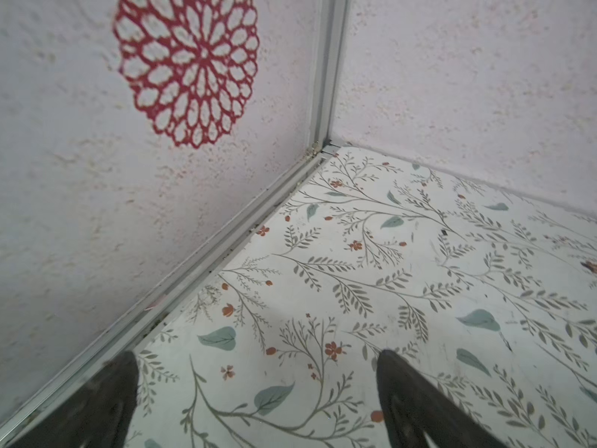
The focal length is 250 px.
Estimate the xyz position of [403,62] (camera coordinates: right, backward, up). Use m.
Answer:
(0.145, -0.377, 0.214)

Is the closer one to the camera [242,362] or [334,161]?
[242,362]

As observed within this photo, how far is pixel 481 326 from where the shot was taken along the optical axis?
23.7cm

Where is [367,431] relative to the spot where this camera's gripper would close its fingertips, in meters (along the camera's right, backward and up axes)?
(0.060, -0.086, -0.081)

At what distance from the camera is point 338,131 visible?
0.489 meters

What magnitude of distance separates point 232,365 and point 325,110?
40.7 cm

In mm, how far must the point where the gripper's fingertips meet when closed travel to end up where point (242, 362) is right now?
125

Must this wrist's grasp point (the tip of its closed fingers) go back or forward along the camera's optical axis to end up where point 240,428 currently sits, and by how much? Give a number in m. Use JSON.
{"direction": "forward", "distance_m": 0.079}

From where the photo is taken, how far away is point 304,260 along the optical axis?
0.902 ft

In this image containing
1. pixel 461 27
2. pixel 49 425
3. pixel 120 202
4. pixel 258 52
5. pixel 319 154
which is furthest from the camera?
pixel 319 154

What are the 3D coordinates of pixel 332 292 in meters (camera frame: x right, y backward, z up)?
(0.031, -0.250, -0.062)

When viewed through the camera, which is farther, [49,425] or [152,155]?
[152,155]

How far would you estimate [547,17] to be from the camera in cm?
30.0

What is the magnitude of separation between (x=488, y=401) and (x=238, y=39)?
1.186ft

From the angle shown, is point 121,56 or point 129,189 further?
point 129,189

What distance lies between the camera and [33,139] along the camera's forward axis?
142mm

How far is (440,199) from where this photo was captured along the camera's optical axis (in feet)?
1.147

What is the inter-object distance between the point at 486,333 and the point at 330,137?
1.224 ft

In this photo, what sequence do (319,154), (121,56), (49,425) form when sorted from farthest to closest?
(319,154) > (121,56) > (49,425)

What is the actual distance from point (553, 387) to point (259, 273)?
0.235 metres

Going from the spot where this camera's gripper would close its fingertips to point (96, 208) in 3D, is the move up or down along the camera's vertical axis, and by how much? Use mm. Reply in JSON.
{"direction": "up", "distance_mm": 63}

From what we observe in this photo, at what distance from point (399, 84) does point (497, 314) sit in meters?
0.307

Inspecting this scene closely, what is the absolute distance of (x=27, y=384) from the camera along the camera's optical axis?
195 millimetres

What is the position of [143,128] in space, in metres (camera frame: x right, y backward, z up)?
(-0.136, -0.203, 0.078)

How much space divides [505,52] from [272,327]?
0.391 m

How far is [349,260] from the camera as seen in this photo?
0.911 ft

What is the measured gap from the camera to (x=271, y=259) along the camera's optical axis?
10.78 inches
